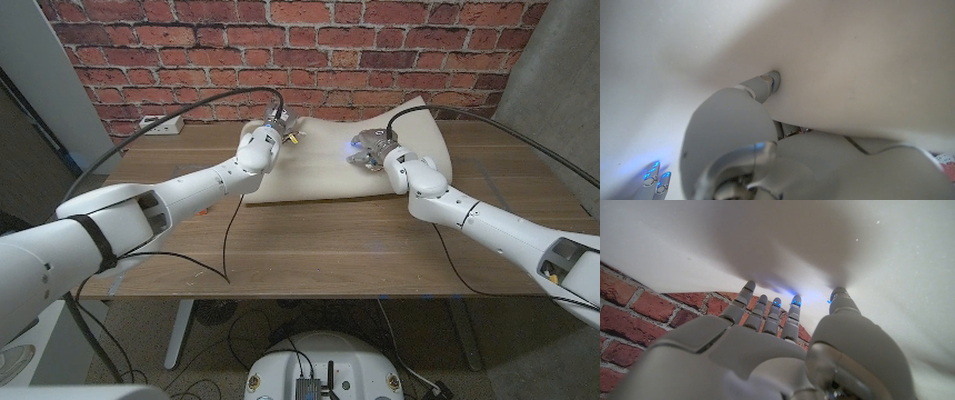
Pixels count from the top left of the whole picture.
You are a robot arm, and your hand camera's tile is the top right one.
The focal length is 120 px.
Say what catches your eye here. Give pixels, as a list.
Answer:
- foam (860,61)

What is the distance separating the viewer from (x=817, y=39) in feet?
0.35
